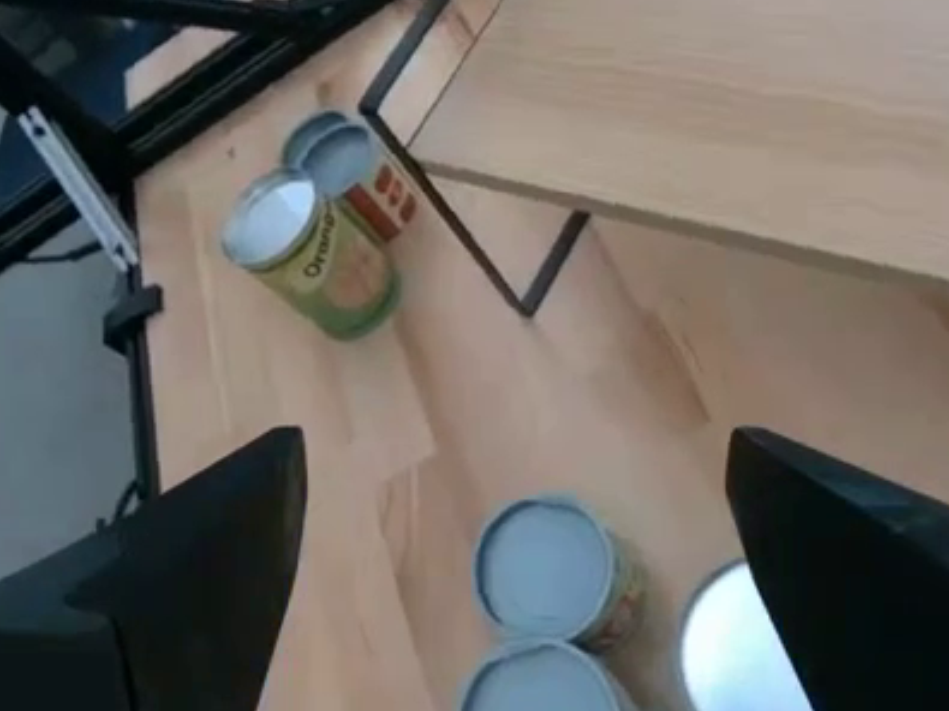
offset from gripper axis to the tuna can at pixel (560, 582) - 32 millimetres right / 159 millimetres down.
fingertips to the tuna can at pixel (560, 582) along approach axis - 168 millimetres.
